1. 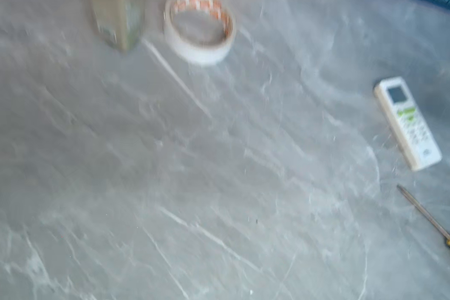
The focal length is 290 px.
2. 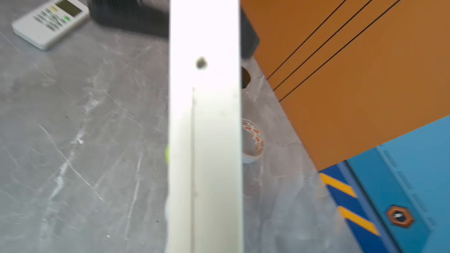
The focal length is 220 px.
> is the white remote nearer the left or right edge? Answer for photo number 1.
right
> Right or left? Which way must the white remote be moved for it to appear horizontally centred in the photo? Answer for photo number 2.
right
